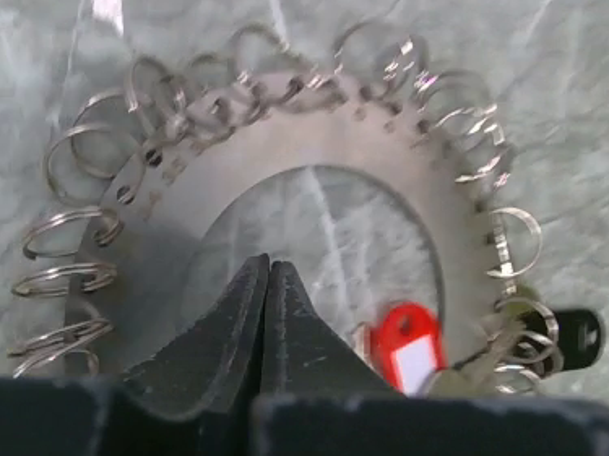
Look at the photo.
Pixel (x=444, y=60) is further than pixel (x=33, y=70) by how much? Round it. Reply in plain English. Roughly 6 cm.
What's the z-distance of pixel (x=439, y=240) from the camera? Round it. Reply in plain English. Somewhere near 20 cm.
How far into the scene is pixel (x=364, y=167), counting from the camera? Round it. Reply in plain English. It's about 19 cm away.
Between pixel (x=364, y=167) and pixel (x=439, y=240), what's the distance? Round it. Reply in plain English. Close to 4 cm.
Looking at this photo, would you say pixel (x=132, y=258) is nearer to the camera than pixel (x=544, y=294)? Yes or no? Yes.
Does pixel (x=561, y=64) sit beyond the 50 cm mark from the camera? Yes or no? No.
what's the real distance pixel (x=561, y=64) to pixel (x=33, y=70)
Round it. Reply in plain English. Approximately 18 cm.
